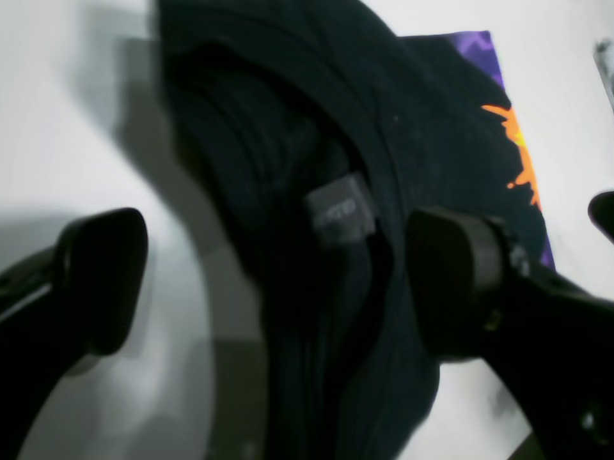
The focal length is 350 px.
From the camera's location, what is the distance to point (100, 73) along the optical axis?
12.1 cm

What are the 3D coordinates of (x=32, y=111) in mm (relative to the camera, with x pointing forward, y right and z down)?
(108, -91, -39)

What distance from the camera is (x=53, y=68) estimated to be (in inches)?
4.46

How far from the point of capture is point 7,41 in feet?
0.349

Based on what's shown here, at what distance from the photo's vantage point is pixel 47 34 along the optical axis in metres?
0.114

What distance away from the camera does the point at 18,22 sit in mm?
109

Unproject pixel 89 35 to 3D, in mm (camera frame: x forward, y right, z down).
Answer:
(121, -79, -71)

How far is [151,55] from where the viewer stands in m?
0.130

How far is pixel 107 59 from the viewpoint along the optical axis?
12.3cm

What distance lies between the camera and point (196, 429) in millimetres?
119

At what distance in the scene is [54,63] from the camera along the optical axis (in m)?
0.113
